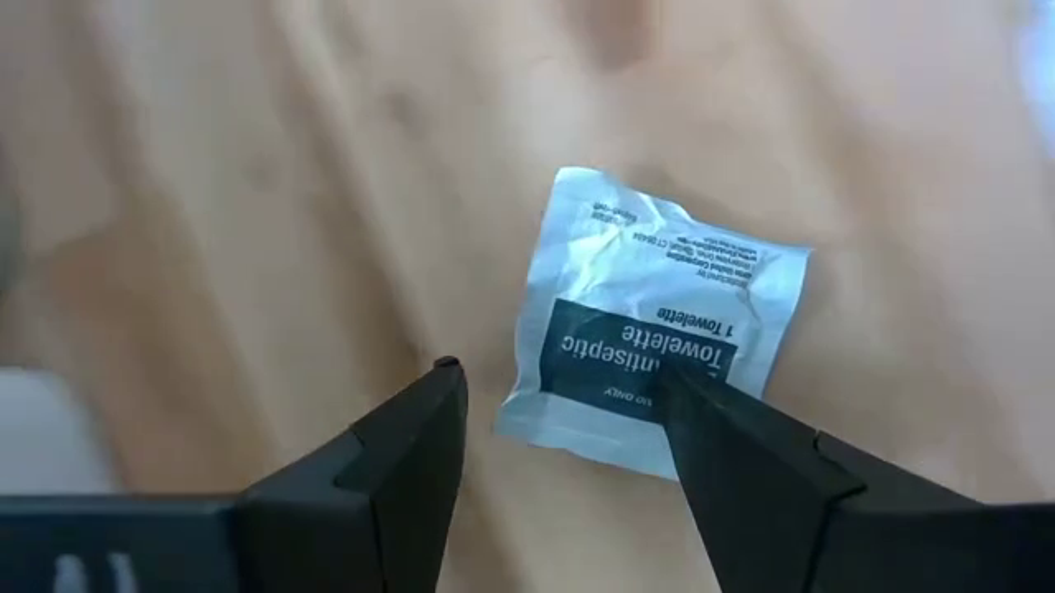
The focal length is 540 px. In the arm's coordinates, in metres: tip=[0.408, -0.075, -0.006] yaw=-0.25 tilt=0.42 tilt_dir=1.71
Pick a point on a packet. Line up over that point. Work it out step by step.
Packet: pixel (656, 287)
Spot straight below the gripper: (580, 394)
Error right in the image ≈ 0.015 m
Error up in the image ≈ 0.021 m
Image right, in the arm's axes = (cos(yaw), sin(yaw)) = (cos(-0.25), sin(-0.25)) = (0.969, -0.247)
Image up, in the arm's axes = (-sin(yaw), cos(yaw)) = (0.247, 0.969)
Move = error right × image right + error up × image up = 0.015 × (0.969, -0.247) + 0.021 × (0.247, 0.969) = (0.020, 0.017) m
New position = tip + move = (0.408, -0.075) + (0.020, 0.017) = (0.428, -0.058) m
Length of the move = √(0.020² + 0.017²) = 0.026 m
Lined up already (within 0.02 m)? 0.026 ≥ 0.02, so no
